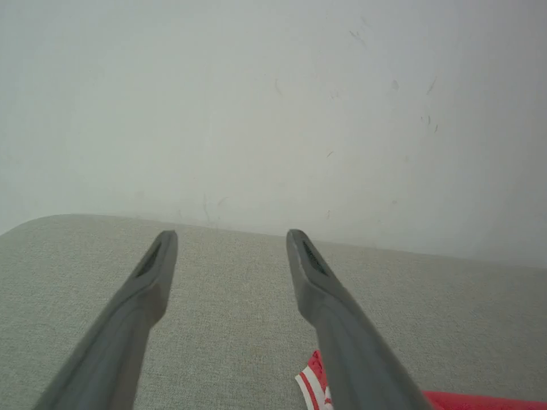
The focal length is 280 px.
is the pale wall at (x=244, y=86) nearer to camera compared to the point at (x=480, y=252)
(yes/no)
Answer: yes
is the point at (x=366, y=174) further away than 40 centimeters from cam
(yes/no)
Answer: yes
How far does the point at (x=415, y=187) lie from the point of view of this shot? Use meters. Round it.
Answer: Depth: 0.59 meters.
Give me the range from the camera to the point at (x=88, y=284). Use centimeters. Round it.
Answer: That's 29 centimeters.
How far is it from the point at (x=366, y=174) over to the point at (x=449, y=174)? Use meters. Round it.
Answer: I'd say 0.16 meters.
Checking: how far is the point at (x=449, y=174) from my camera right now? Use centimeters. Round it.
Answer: Depth: 58 centimeters.
